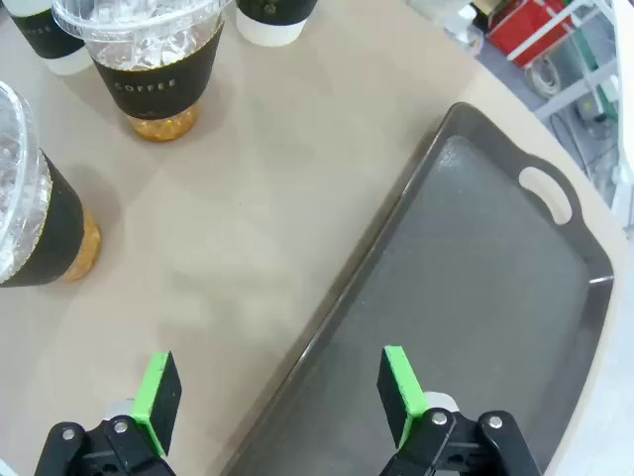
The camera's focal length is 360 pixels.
Which sits in front relative to the camera, the point at column 550, row 105 or the point at column 21, row 141?
(a) the point at column 550, row 105
(b) the point at column 21, row 141
b
Distance of the point at column 472, row 368 from the lens?
(a) 27.9 cm
(b) 44.3 cm
(c) 70.2 cm
(d) 111.3 cm
a
Less than 10 cm from the camera: is that where the point at column 571, row 416 is?
(a) Yes
(b) No
b
